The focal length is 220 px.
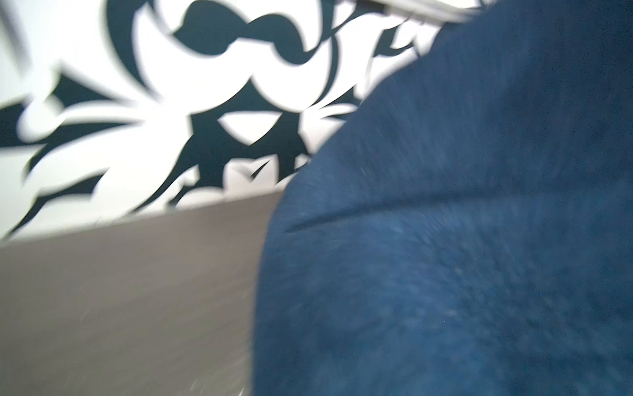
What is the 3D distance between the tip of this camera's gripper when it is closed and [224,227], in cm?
40.9

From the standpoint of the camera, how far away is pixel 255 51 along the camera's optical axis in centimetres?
39.3

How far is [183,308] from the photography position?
0.332 metres

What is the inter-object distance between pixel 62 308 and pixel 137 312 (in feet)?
0.298

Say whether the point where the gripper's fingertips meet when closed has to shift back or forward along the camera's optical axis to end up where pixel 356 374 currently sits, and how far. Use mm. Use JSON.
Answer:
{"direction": "back", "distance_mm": 37}

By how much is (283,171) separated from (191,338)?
1.244 ft

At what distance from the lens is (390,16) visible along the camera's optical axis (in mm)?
481

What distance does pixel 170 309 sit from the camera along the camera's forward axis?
32.7 cm

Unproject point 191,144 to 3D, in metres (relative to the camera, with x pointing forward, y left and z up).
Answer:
(0.432, 0.253, 0.088)

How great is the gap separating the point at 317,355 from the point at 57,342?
1.346 ft

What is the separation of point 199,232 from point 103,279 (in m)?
0.144

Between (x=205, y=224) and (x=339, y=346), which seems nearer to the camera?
(x=339, y=346)

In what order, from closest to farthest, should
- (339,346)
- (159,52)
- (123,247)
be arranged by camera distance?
1. (339,346)
2. (159,52)
3. (123,247)

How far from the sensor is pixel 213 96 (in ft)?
1.324

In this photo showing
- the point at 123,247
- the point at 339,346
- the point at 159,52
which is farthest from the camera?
the point at 123,247

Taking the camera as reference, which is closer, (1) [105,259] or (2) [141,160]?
(1) [105,259]

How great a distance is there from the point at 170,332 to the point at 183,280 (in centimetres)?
7.3

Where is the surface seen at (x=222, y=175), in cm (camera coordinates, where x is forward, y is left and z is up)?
(50.3, 22.4, 3.5)

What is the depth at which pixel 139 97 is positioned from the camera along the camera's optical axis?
349 millimetres

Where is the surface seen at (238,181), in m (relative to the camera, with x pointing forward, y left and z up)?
(0.533, 0.199, 0.025)

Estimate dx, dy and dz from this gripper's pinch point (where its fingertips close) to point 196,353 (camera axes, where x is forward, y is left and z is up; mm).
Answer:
(200, 167, -152)

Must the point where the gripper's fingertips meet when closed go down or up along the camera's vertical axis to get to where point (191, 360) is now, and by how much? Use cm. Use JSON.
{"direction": "down", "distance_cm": 15.6}

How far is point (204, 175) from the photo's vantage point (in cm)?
48.2

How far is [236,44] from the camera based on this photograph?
37.2cm

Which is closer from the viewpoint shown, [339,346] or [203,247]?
[339,346]

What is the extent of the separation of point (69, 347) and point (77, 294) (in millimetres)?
69

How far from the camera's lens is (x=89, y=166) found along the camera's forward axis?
1.213 feet
